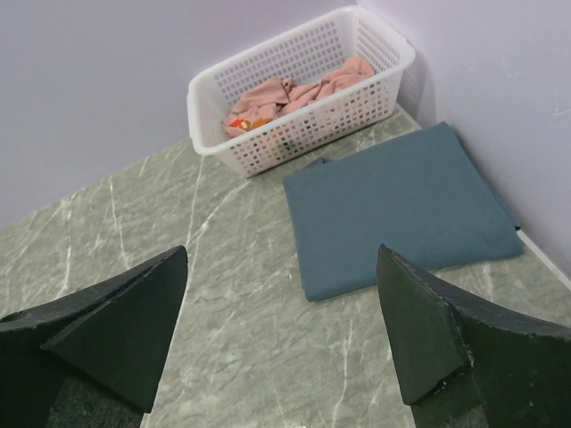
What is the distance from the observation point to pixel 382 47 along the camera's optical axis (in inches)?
22.43

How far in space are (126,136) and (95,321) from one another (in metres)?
0.720

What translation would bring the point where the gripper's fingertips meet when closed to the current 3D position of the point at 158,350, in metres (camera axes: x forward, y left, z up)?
(-0.031, 0.040, -0.029)

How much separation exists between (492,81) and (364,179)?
0.186 m

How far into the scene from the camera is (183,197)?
2.055 feet

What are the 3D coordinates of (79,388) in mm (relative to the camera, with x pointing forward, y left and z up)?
(76, 47, -39)

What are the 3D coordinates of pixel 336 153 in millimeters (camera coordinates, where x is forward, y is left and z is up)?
(566, -71, 94)

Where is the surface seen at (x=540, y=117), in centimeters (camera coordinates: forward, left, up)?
(33.4, -23.8, 9.2)

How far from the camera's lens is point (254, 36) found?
2.131 feet

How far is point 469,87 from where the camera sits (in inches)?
16.65

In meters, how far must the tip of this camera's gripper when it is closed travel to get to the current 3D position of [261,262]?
0.339

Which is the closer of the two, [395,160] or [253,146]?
[395,160]

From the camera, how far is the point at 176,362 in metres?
0.432

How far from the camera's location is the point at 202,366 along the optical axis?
41.7cm

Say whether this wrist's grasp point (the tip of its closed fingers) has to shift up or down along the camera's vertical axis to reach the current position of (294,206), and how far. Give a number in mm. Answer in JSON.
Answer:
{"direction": "up", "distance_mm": 27}

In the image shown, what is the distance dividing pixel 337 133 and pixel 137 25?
0.383m

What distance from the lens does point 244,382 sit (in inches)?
15.35

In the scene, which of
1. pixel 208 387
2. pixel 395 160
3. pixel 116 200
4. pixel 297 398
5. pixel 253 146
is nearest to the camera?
pixel 297 398

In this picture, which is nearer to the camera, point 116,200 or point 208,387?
point 208,387

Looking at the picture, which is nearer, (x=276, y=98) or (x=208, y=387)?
(x=208, y=387)

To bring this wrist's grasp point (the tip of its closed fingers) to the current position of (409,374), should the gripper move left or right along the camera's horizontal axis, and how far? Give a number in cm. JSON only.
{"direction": "right", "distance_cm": 4.1}

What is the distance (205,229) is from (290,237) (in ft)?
0.491

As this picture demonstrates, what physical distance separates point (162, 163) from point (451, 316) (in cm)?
71.5

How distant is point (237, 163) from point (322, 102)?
0.523 feet

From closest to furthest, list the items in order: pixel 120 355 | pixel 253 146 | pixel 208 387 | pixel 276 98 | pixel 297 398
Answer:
pixel 120 355
pixel 297 398
pixel 208 387
pixel 253 146
pixel 276 98

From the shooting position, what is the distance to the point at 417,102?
1.924 ft

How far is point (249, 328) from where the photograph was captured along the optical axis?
42.8 cm
